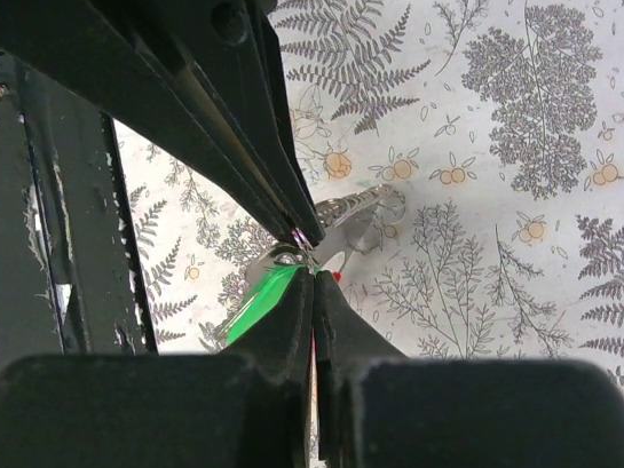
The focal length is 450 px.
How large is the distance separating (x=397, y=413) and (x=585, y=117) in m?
0.32

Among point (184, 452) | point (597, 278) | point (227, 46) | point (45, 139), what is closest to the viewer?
point (184, 452)

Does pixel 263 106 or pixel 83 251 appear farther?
pixel 83 251

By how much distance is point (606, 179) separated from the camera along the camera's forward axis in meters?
0.28

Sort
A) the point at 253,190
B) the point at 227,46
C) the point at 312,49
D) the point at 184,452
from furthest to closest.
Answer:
1. the point at 312,49
2. the point at 253,190
3. the point at 227,46
4. the point at 184,452

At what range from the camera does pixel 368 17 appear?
308mm

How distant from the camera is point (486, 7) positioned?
29.7 cm

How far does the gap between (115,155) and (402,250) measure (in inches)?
8.58

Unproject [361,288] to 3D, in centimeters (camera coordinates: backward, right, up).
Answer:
(-29.9, 3.3, -3.6)

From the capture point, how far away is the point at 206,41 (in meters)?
0.10

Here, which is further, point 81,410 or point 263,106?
point 263,106

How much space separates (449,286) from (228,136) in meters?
0.21

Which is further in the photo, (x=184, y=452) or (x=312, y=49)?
(x=312, y=49)

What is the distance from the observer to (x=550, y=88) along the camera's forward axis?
28.9 centimetres

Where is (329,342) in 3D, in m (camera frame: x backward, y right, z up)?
(-0.087, 0.003, -0.021)

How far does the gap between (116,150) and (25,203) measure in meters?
0.08

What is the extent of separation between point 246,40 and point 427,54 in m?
0.23

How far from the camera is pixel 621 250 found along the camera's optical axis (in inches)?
10.94

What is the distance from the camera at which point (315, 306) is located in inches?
4.38

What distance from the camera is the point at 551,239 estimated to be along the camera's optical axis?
0.28 meters

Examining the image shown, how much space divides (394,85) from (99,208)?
0.751 feet

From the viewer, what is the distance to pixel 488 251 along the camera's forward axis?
11.38 inches

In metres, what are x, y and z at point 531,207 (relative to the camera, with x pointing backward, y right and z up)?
(-0.287, 0.142, 0.017)
